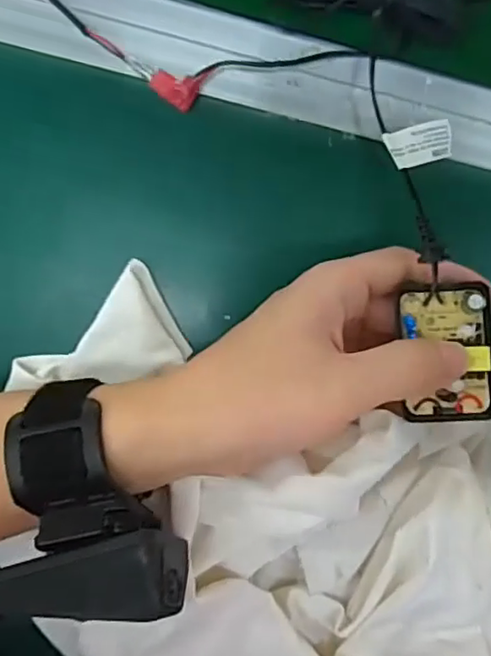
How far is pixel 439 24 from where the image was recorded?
0.28 meters

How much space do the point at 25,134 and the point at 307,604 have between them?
1.810 ft

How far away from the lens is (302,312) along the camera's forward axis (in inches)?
8.81

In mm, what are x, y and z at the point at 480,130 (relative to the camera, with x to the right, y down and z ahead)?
(125, -105, 296)

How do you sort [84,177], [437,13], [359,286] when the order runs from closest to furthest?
1. [359,286]
2. [437,13]
3. [84,177]

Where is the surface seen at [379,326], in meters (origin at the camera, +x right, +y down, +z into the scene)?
(0.061, -0.001, 0.259)

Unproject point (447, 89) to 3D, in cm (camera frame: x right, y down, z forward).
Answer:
(10.5, -12.5, 29.0)

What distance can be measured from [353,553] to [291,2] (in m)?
0.27

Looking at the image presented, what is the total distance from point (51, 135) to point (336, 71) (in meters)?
0.46

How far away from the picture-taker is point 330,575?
0.29 meters

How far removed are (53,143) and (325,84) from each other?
0.46 m

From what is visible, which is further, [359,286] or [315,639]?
[315,639]

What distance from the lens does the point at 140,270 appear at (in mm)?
292

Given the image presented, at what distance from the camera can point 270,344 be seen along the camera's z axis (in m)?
0.22

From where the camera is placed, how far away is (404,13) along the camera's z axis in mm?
280

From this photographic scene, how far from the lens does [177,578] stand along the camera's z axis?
231 mm

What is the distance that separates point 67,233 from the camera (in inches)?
28.41

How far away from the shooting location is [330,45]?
0.937 ft

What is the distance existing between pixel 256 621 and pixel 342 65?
0.898 ft

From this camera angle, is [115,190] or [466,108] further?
[115,190]

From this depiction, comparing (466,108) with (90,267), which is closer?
(466,108)

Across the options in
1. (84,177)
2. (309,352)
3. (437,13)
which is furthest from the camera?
(84,177)

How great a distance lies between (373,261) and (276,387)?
73 millimetres
